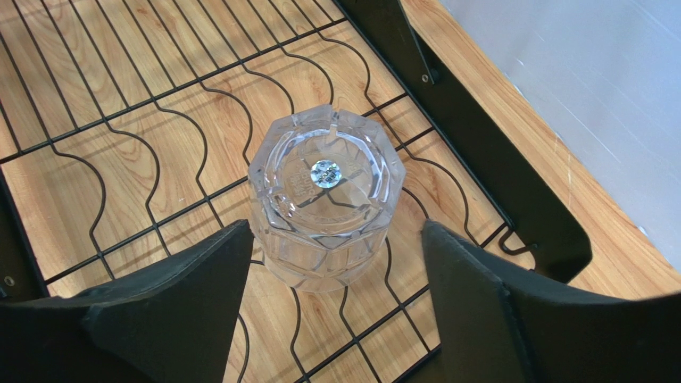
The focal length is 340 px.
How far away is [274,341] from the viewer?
223 mm

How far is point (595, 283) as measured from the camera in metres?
0.26

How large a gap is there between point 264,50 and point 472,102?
7.23 inches

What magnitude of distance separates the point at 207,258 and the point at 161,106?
220 mm

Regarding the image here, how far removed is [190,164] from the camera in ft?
0.85

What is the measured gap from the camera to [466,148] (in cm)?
25.1

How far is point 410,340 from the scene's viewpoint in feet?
0.77

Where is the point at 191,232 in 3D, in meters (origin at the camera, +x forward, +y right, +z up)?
(0.242, -0.102, -0.030)

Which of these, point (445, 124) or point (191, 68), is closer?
point (445, 124)

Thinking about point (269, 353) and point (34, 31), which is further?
point (34, 31)

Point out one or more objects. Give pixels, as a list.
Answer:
- clear faceted glass tumbler (326,203)

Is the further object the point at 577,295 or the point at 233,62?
the point at 233,62

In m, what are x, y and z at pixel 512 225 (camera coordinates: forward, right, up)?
(0.246, 0.127, -0.025)

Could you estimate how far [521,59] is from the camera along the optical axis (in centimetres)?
30.3

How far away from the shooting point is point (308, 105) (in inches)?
11.43

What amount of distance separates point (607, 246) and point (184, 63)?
15.03 inches

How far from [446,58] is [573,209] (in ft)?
0.57

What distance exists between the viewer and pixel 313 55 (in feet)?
1.01
